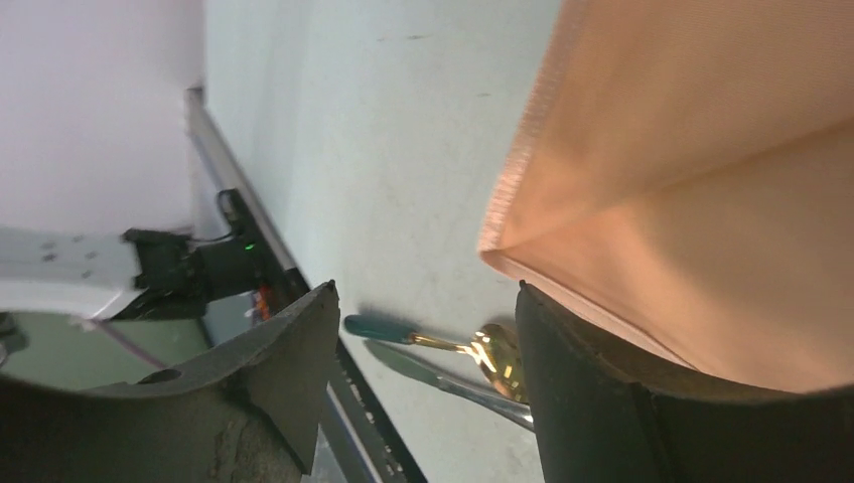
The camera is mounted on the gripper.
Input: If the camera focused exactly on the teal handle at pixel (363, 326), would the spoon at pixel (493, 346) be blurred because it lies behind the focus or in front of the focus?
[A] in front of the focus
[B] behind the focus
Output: A
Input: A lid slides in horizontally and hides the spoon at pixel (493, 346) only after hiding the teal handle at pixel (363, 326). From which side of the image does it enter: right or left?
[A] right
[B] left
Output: B
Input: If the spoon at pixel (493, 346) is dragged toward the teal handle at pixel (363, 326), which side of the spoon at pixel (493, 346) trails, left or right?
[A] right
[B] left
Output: A
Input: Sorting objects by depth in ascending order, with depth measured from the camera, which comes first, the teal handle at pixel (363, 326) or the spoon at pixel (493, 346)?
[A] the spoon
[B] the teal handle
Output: A
